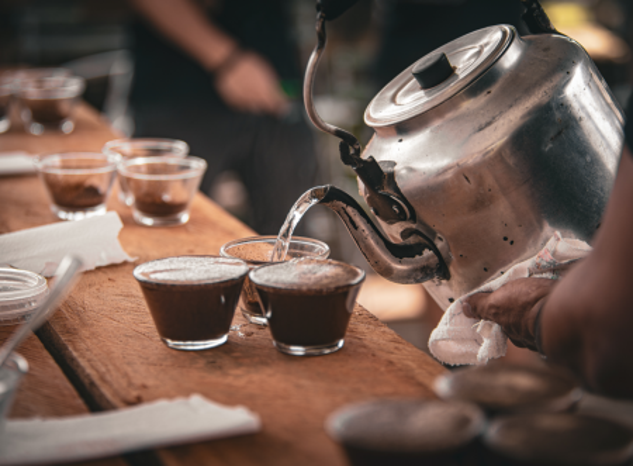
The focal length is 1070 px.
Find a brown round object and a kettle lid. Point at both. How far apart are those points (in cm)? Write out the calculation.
Brown round object: pixel (407, 425), depth ≈ 65.6 cm
Kettle lid: pixel (439, 76), depth ≈ 91.5 cm
Difference in the image plane ≈ 25.6 cm
Depth difference = 91.5 − 65.6 = 25.9 cm
Straight-line distance = √(difference in the image plane² + depth difference²) = √(25.6² + 25.9²) = 36.4 cm
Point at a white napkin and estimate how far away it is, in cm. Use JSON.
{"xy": [490, 334], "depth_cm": 90.4}
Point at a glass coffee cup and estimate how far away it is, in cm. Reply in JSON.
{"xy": [307, 303], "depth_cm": 79.8}
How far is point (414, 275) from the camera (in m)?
0.940
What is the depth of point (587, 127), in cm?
89.7
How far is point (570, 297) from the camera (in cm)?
79.0
